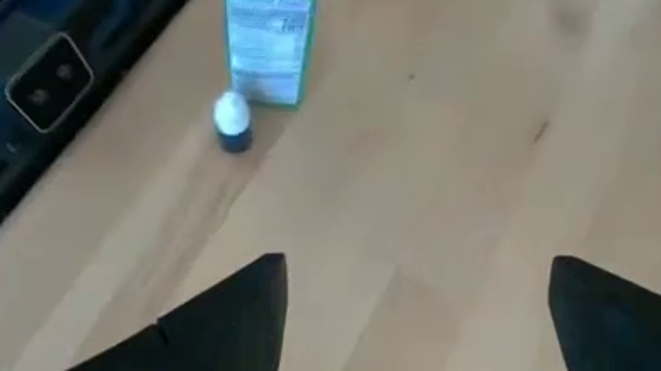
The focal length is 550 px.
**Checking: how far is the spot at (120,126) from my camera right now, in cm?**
Roughly 32.1 centimeters from the viewpoint.

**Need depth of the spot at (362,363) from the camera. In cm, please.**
That's 28.5 centimeters.

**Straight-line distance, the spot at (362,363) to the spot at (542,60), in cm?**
Estimated: 22.8 centimeters.

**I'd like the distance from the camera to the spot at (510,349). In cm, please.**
Somewhere near 29.2 centimeters.

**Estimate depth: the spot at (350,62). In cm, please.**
Somewhere near 34.7 centimeters.

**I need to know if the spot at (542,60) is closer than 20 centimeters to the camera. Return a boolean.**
false

